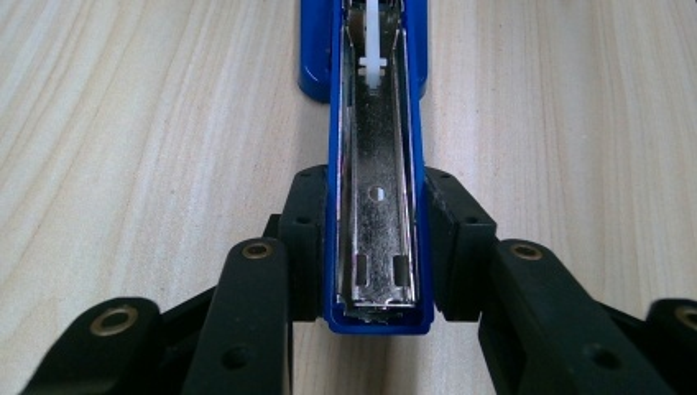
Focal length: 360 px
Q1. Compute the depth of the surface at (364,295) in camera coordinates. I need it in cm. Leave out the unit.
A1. 8.1

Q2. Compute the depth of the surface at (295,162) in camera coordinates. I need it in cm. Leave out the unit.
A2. 13.0

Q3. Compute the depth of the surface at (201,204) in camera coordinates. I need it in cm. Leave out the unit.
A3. 12.2

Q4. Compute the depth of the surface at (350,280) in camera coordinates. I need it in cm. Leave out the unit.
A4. 8.2

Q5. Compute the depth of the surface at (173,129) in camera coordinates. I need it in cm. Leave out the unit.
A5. 13.1

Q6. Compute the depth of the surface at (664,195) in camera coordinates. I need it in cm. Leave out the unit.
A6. 13.5

